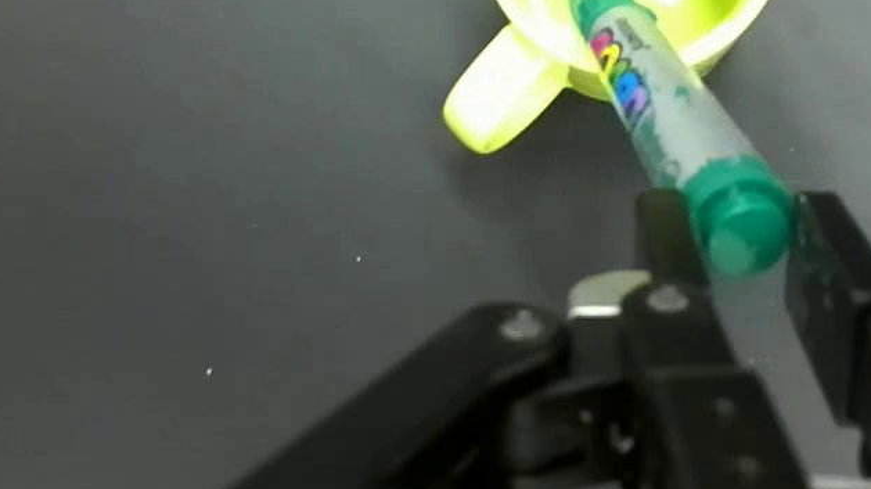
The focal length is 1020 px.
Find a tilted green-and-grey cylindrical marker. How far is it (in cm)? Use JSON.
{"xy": [675, 114], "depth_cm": 19.8}
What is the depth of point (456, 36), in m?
0.380
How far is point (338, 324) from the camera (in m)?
0.376
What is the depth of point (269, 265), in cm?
37.9
